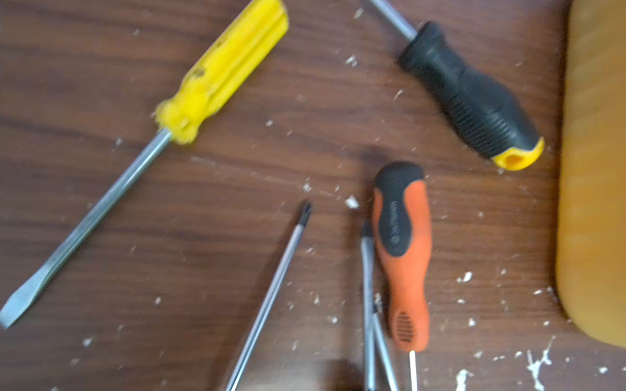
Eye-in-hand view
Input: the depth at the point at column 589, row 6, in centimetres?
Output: 21.5 centimetres
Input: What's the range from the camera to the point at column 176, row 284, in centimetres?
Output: 12.7 centimetres
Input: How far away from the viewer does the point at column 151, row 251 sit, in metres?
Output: 0.126 metres
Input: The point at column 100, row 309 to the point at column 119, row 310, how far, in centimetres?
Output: 0.7 centimetres
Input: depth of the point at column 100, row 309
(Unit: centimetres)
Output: 11.5 centimetres
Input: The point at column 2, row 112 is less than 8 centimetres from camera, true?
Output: no
